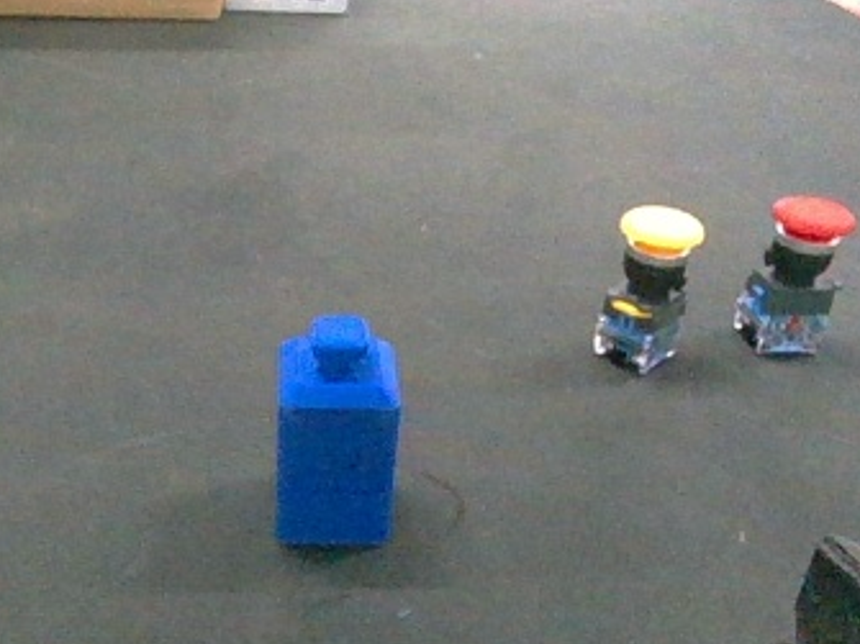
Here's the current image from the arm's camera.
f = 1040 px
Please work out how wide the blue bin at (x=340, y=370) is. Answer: 4.5cm
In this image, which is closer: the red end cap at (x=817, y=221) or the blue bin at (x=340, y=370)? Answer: the blue bin
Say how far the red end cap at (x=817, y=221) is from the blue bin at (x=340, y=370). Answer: 28.3cm
